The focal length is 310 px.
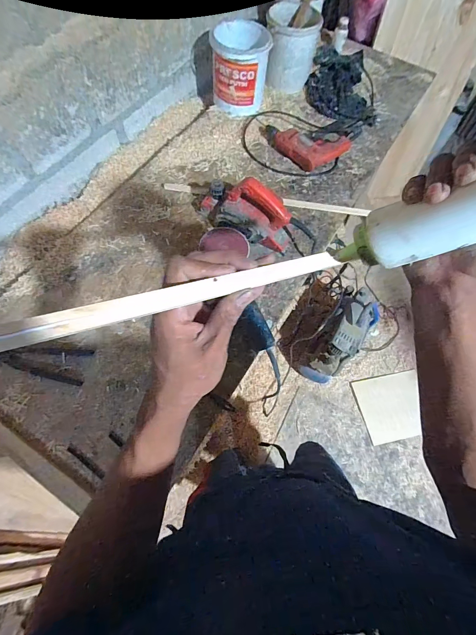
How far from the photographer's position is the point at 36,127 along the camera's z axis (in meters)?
0.753

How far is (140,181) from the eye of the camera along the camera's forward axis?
3.035 ft

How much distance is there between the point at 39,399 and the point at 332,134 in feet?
3.748

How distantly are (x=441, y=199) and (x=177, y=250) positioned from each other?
0.687m

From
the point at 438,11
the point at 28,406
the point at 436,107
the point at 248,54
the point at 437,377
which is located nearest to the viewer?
the point at 437,377

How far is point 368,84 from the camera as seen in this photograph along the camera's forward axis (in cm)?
115.4

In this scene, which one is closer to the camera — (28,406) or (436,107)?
(28,406)

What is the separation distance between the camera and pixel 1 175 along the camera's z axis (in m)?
0.741

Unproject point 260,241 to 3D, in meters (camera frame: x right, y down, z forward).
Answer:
(0.060, -0.205, 0.841)

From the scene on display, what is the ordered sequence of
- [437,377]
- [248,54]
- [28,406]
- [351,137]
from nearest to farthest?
[437,377] → [28,406] → [248,54] → [351,137]

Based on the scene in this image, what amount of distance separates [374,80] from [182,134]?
767 millimetres

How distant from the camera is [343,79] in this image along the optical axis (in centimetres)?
110.9

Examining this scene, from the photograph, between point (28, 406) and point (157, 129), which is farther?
point (157, 129)

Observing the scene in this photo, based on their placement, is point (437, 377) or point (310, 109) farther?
point (310, 109)

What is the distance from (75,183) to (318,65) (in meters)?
1.006

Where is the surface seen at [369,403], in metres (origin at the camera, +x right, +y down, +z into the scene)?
(0.608, 0.401, 1.453)

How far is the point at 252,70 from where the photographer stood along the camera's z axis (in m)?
0.959

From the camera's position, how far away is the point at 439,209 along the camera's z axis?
23.0cm

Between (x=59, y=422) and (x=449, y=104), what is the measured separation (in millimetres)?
2272

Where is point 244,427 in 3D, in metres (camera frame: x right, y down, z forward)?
(0.029, 0.494, 1.413)

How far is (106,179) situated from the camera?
959 millimetres

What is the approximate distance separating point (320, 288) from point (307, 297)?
0.074m

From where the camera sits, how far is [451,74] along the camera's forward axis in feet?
5.120
